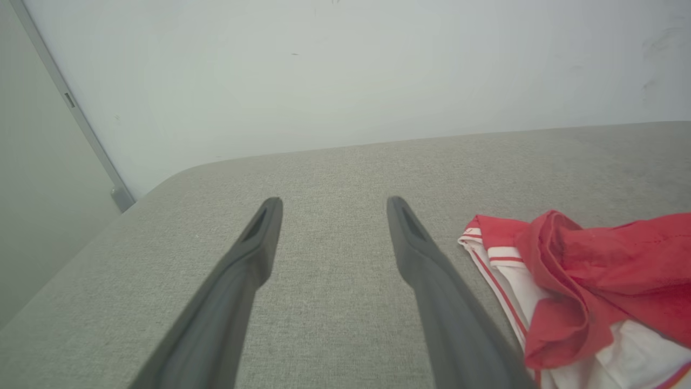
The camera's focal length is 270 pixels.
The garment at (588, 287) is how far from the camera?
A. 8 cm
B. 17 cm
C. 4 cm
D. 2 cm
B. 17 cm
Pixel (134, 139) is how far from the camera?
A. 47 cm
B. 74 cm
B. 74 cm
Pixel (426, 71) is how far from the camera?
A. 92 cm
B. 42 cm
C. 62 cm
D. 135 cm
C. 62 cm
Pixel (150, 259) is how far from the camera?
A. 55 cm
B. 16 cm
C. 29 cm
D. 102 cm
C. 29 cm
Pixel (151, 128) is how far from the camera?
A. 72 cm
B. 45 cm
A. 72 cm
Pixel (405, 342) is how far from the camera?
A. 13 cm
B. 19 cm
B. 19 cm
